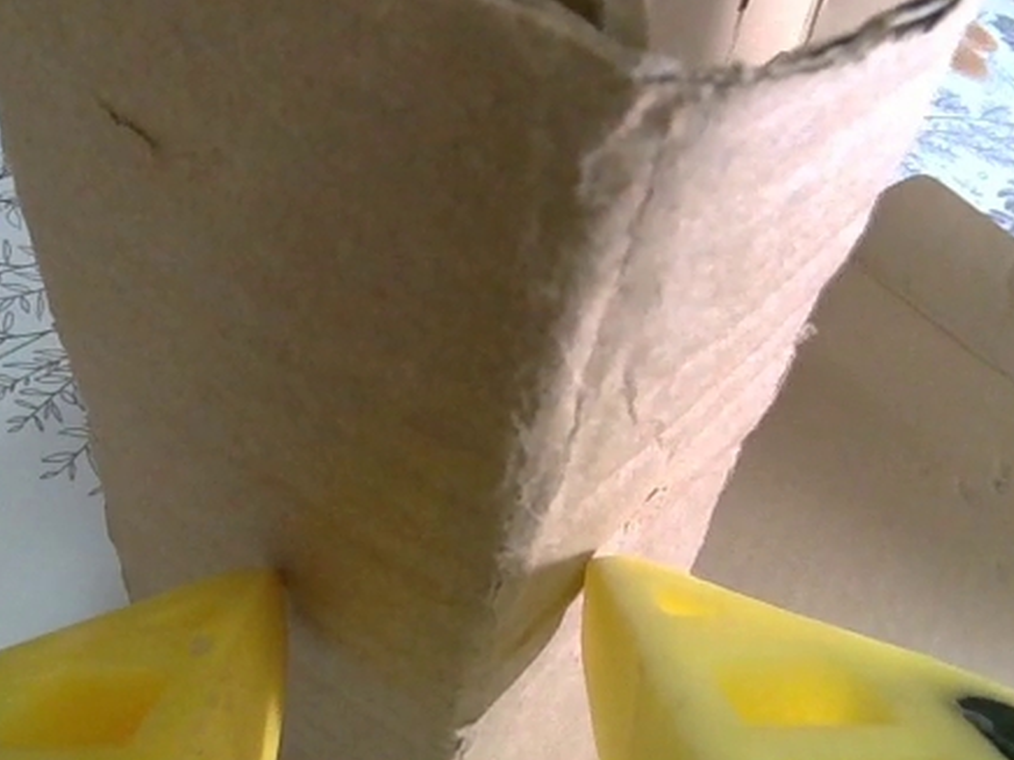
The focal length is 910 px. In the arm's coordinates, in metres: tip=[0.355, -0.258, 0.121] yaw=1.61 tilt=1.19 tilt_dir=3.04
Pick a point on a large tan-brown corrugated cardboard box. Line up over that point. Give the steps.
Large tan-brown corrugated cardboard box: at (436, 280)
Going straight down, the gripper lands at: (437, 606)
Offset right in the picture ≈ -0.016 m
Offset up in the picture ≈ 0.004 m
Picture right, in the arm's axes = (cos(yaw), sin(yaw)) = (cos(1.61), sin(1.61)) = (-0.039, 0.999)
Picture up, in the arm's axes = (-sin(yaw), cos(yaw)) = (-0.999, -0.039)
Move = offset right * picture right + offset up * picture up = -0.016 * (-0.039, 0.999) + 0.004 * (-0.999, -0.039) = (-0.003, -0.016) m
New position = tip + move = (0.355, -0.258) + (-0.003, -0.016) = (0.352, -0.274) m
Distance to move = sqrt((-0.003)^2 + (-0.016)^2) = 0.016 m
Already lined up (within 0.02 m)? 0.016 < 0.02, so yes
